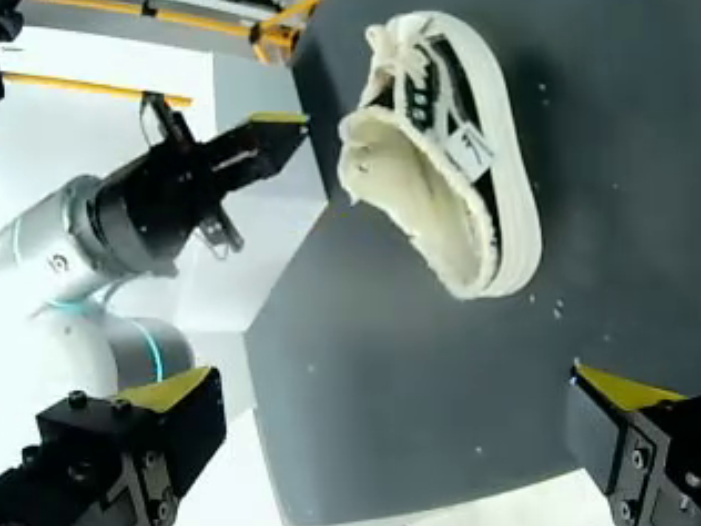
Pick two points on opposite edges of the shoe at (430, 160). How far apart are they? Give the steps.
Actual size ≈ 13.5 cm
Opposite edges: (342, 184), (516, 139)
Size in the image = √((516 − 342)² + (184 − 139)²) = 180 px
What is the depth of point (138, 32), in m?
1.97
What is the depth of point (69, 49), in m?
1.77
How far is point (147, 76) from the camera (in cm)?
209.0
